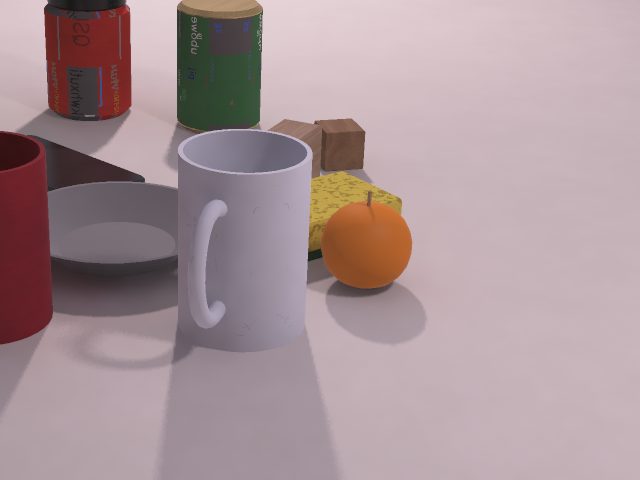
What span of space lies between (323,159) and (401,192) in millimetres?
76

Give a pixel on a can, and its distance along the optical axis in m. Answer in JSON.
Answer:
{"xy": [219, 64], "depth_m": 1.069}

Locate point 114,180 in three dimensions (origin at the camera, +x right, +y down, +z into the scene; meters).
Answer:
(-0.158, -0.046, 0.968)

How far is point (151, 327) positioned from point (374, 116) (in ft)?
1.510

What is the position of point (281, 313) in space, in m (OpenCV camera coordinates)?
(-0.023, 0.044, 0.745)

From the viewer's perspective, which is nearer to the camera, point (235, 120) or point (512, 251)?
point (512, 251)

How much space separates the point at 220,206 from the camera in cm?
70.0

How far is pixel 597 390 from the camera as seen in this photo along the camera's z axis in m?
0.723

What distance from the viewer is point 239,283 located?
0.727 metres

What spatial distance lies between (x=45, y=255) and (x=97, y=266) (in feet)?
0.206

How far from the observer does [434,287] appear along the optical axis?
839 mm

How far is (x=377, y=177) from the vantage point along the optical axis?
102.3 cm

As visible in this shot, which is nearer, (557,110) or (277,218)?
(277,218)

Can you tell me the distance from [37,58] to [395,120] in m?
0.392

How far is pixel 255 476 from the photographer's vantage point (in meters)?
0.630

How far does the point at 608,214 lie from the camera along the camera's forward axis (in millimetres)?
972

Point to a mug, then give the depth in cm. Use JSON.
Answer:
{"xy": [243, 238], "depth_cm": 71.6}

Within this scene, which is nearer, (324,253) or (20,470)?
(20,470)

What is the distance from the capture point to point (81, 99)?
3.625 ft
